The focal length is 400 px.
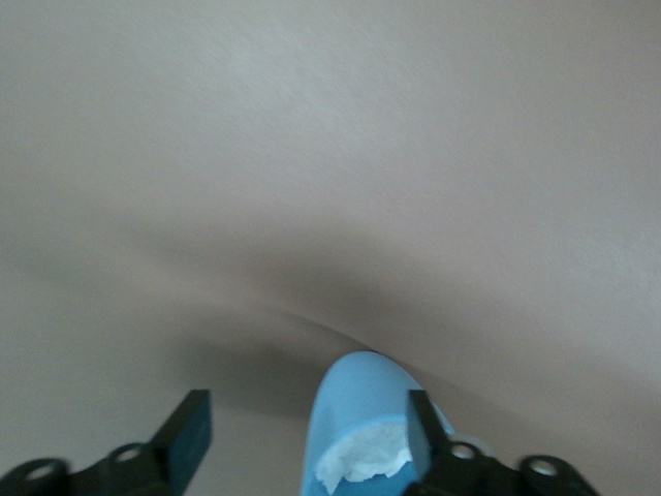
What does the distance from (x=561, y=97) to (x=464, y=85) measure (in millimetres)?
59

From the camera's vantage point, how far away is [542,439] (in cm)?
28.5

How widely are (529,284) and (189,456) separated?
0.224 metres

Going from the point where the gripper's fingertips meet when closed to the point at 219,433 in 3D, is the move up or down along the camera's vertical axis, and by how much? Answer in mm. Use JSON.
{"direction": "down", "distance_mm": 67}

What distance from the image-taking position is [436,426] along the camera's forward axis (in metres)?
0.124

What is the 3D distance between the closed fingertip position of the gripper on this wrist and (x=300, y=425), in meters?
0.135

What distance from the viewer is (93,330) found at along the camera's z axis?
0.270 meters

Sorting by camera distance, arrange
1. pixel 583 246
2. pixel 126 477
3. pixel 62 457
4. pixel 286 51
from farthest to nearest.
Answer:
pixel 62 457 > pixel 583 246 > pixel 286 51 > pixel 126 477

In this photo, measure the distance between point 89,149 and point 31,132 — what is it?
0.118 feet

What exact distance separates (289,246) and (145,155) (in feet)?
0.347

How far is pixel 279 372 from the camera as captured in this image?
27.6cm

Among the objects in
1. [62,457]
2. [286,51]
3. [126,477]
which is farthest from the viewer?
[62,457]

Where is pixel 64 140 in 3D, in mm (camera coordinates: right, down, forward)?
(-167, -70, 246)

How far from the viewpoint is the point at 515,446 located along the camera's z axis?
286 mm

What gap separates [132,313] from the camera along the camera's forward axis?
0.268 metres

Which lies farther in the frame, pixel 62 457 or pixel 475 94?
pixel 62 457

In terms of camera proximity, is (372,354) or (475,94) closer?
(475,94)

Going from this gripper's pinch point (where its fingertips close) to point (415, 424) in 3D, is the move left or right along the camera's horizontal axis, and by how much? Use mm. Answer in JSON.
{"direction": "right", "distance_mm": 38}

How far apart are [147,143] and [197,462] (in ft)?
0.620

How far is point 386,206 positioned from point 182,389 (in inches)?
7.43

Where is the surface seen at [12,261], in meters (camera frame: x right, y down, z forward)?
(-0.211, 0.006, 0.261)

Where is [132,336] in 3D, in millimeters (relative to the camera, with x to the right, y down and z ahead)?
(-137, 57, 271)

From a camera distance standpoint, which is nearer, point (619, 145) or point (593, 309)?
point (619, 145)

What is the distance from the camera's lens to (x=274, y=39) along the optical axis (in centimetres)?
23.5

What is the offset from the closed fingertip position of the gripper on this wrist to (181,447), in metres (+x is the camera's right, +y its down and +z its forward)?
(-0.038, 0.000, -0.038)

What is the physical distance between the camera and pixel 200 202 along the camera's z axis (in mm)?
253

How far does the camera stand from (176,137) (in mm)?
246
